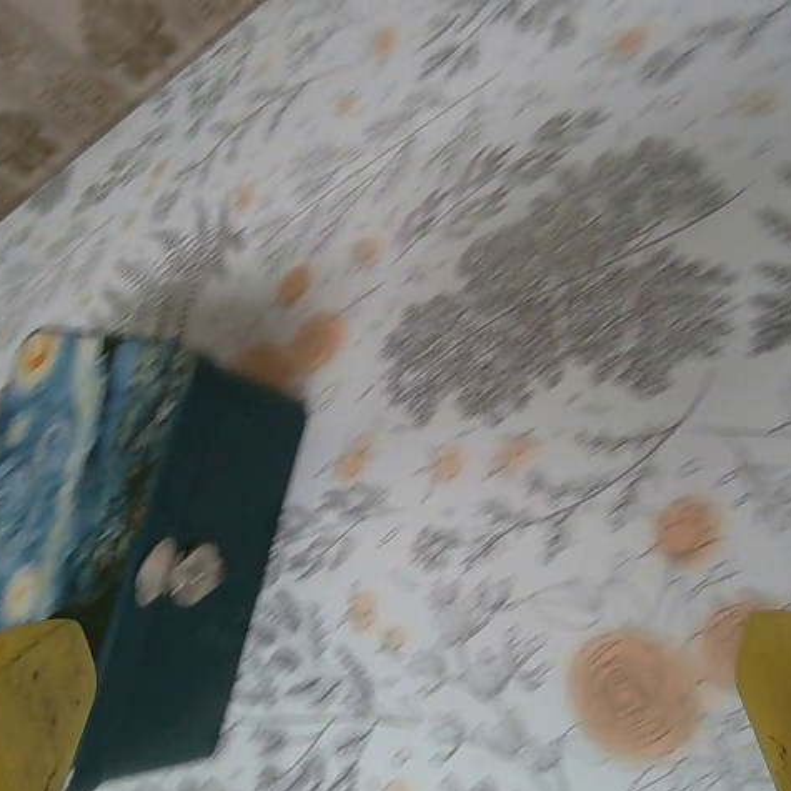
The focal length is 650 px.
how far to the box @ x=119, y=533 from the fingertips
Give it in cm. -> 18.2 cm
